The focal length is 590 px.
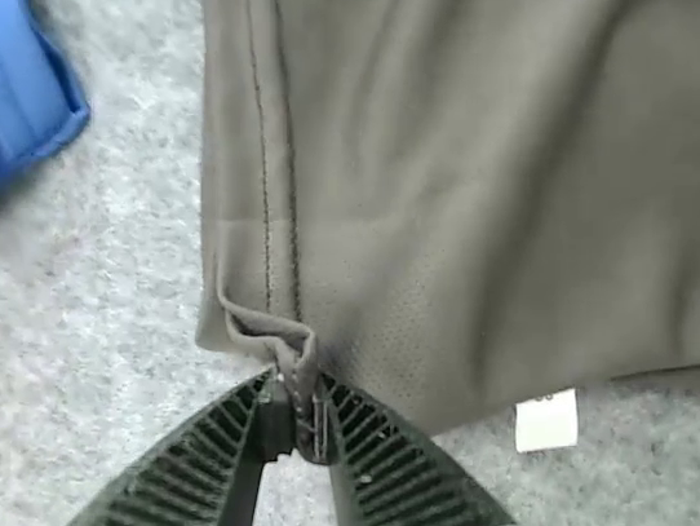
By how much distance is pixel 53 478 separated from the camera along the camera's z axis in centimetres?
16.4

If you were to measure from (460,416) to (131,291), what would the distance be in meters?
0.091

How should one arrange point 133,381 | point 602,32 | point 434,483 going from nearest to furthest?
point 434,483 < point 602,32 < point 133,381

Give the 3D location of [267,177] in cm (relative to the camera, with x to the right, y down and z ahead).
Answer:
(-2.0, -2.1, 14.5)

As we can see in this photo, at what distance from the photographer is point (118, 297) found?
6.12 inches

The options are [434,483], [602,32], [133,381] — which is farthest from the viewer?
[133,381]

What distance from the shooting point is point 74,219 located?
0.505ft

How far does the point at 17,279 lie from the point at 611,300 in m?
0.153

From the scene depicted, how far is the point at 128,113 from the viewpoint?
149mm

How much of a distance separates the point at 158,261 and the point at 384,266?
0.197ft

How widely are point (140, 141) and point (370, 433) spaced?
96mm

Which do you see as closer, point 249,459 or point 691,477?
point 249,459

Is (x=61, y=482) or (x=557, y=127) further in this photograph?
(x=61, y=482)

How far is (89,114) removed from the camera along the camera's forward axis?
0.491 ft

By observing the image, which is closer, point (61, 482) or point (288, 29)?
point (288, 29)

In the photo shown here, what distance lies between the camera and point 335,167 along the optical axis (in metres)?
0.146

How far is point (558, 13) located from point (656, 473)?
0.114 meters

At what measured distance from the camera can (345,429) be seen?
104 mm

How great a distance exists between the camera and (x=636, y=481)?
151 millimetres

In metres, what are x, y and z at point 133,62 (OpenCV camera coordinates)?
(-0.054, -0.050, 0.147)

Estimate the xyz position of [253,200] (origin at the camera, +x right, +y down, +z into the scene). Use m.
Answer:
(-0.024, -0.015, 0.145)

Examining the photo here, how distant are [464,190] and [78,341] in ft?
0.359

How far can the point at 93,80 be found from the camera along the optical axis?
0.149 meters
